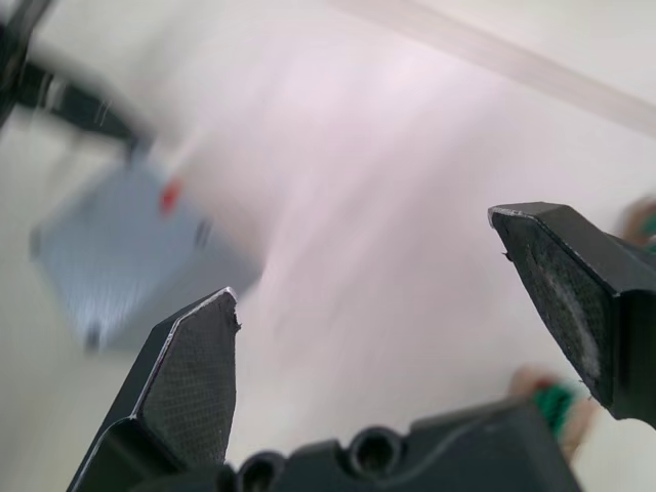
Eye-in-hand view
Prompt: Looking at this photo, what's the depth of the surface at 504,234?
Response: about 10.1 cm

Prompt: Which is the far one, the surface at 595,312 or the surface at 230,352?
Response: the surface at 230,352

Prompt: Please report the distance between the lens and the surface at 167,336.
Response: about 7.9 cm

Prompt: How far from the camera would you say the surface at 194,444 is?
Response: about 7.2 cm

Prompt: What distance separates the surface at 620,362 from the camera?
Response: about 6.6 cm

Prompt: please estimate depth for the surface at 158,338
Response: about 7.9 cm

